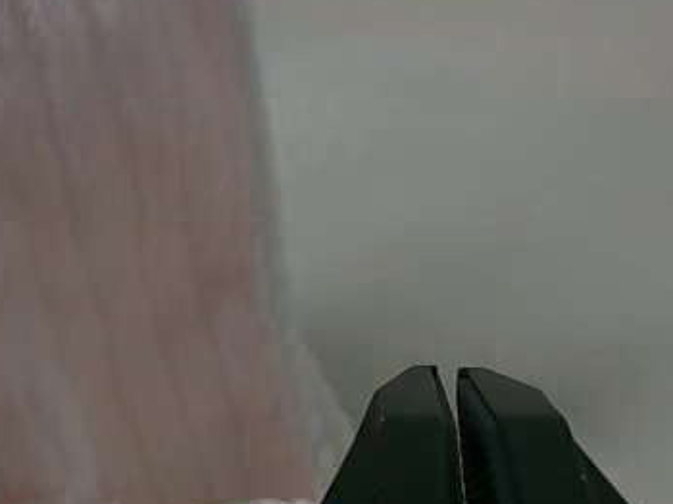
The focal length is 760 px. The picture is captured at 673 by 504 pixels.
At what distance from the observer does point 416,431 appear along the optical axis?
7.4cm

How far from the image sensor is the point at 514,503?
0.214 ft

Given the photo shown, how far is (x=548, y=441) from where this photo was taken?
2.87 inches

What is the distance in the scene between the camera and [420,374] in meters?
0.09
